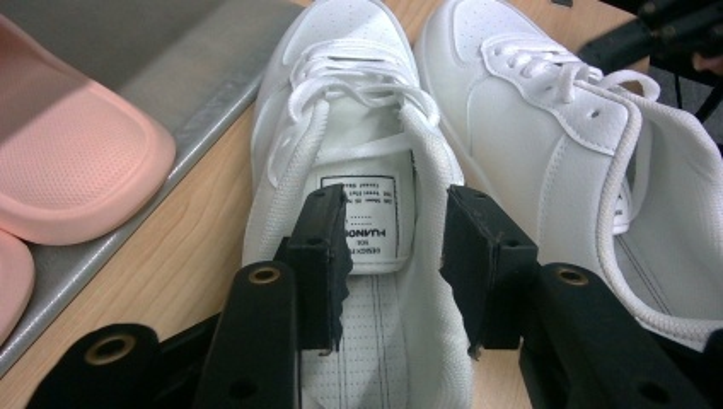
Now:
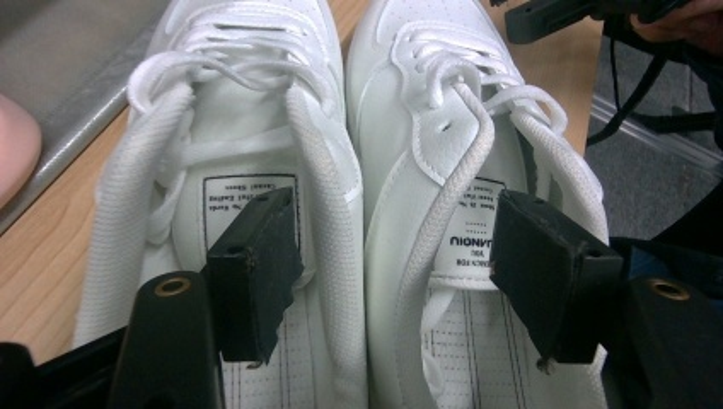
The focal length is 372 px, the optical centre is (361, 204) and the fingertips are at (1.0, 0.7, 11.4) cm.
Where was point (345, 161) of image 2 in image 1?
[453, 159]
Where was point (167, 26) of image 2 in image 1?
[284, 59]
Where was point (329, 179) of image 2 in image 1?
[447, 172]
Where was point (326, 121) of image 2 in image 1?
[432, 131]
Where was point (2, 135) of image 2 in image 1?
[154, 144]
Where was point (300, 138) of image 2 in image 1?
[423, 141]
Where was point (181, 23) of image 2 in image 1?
[298, 56]
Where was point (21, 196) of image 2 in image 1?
[158, 194]
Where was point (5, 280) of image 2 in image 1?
[144, 260]
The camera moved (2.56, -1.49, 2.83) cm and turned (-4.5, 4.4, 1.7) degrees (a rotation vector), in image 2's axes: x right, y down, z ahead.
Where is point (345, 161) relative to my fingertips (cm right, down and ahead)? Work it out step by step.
Match in image 1: (453, 159)
Lens distortion: small
Corrected for the turn = (453, 159) rotated by (4.5, -4.4, -1.7) degrees = (422, 128)
Shift in x = 422 - 345 = 77 px
Pixels from centre = 422 - 361 = 61 px
Depth = (focal length * move right - pixels from centre * move ahead) / shift = (372 * 2.56 - 61 * 2.83) / 77 = (952.32 - 172.63) / 77 = 779.69 / 77 = 10.1 cm
Right of the camera = (x - centre x) * depth / focal length = (345 - 361) * 10.1 / 372 = -0.4 cm
Down from the camera = (y - centre y) * depth / focal length = (161 - 204) * 10.1 / 372 = -1.2 cm
Offset = (right, down, depth) - fingertips = (-0.4, -1.2, 10.1) - (1.0, 0.7, 11.4) = (-1.4, -1.9, -1.3) cm
Between the fingers? no
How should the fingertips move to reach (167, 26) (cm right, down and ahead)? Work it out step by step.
Match in image 1: (284, 59)
Lens distortion: small
Corrected for the turn = (284, 59) rotated by (4.5, -4.4, -1.7) degrees = (245, 24)
Shift in x = 245 - 167 = 78 px
Pixels from centre = 245 - 361 = -116 px
Depth = (focal length * move right - pixels from centre * move ahead) / shift = (372 * 2.56 - (-116) * 2.83) / 78 = (952.32 - (-328.28)) / 78 = 1280.6 / 78 = 16.4 cm
Right of the camera: about -8.7 cm
Down from the camera: about -8.0 cm
Offset = (right, down, depth) - fingertips = (-8.7, -8.0, 16.4) - (1.0, 0.7, 11.4) = (-9.7, -8.7, 5.0) cm
Between the fingers? no
